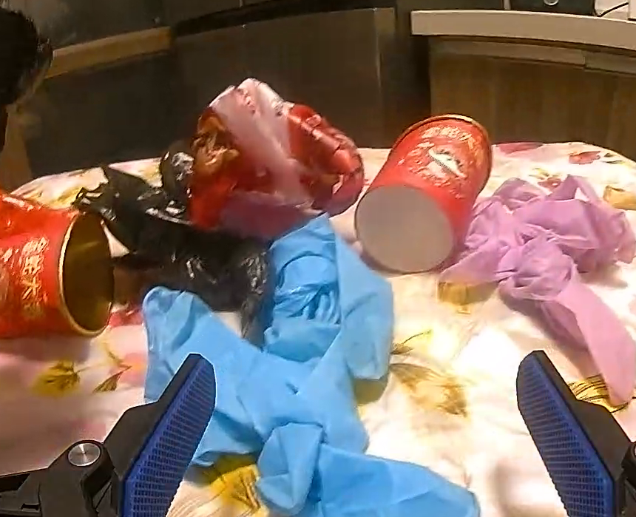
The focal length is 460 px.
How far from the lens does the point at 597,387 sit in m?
0.152

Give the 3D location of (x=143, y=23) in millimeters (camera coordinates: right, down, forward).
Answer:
(-555, -714, 1206)

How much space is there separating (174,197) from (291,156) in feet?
0.219

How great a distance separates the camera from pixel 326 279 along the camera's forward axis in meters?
0.201

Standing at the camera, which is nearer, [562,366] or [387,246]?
[562,366]

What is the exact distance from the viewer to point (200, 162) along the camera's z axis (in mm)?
199

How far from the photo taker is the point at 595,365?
0.162 meters

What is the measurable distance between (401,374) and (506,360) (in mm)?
45

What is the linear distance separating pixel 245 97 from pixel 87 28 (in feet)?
3.994

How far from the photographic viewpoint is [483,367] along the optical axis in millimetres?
172

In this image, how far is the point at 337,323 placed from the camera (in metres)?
0.193

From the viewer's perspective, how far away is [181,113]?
129.5 centimetres

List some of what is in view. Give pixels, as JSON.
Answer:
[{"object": "blue glove", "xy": [322, 427]}]

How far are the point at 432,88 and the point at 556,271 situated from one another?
787 millimetres

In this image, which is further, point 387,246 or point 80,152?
point 80,152

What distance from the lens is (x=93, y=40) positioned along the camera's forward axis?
1.099 metres

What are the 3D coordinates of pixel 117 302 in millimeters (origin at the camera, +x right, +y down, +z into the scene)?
(-116, 26, 247)

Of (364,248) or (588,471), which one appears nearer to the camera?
(588,471)
